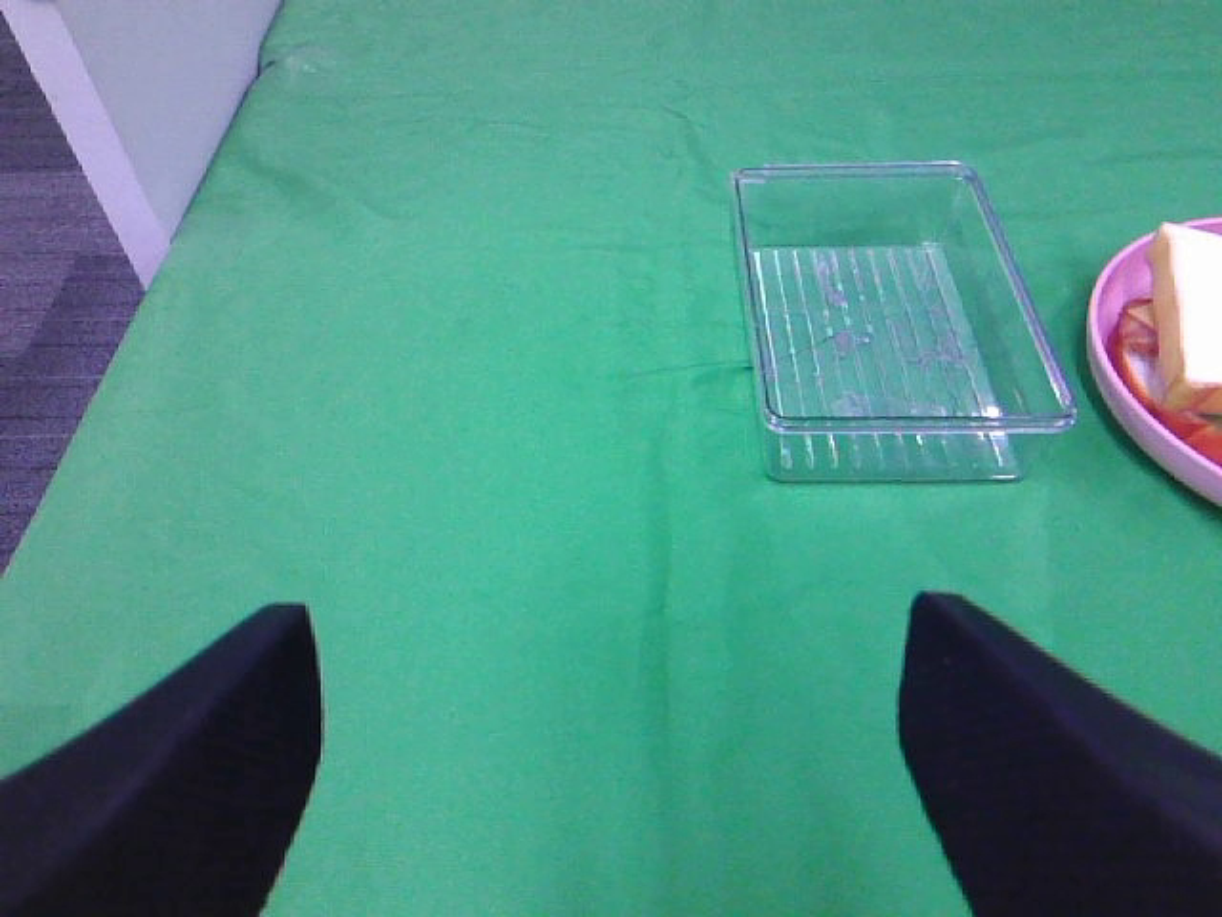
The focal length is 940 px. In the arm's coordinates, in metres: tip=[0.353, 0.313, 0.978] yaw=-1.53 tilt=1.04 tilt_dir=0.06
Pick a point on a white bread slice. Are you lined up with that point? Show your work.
White bread slice: pixel (1186, 256)
Spot straight below the gripper: below the picture
Offset right in the picture ≈ 0.277 m
Offset up in the picture ≈ 0.292 m
Picture right, in the arm's axes = (cos(yaw), sin(yaw)) = (cos(-1.53), sin(-1.53)) = (0.041, -0.999)
Picture up, in the arm's axes = (-sin(yaw), cos(yaw)) = (0.999, 0.041)
Move = offset right * picture right + offset up * picture up = 0.277 * (0.041, -0.999) + 0.292 * (0.999, 0.041) = (0.303, -0.265) m
Target = tip + move = (0.353, 0.313) + (0.303, -0.265) = (0.656, 0.048) m
Length of the move = sqrt(0.303^2 + (-0.265)^2) = 0.403 m
Lined up (within 0.02 m)? 0.403 >= 0.02, so no
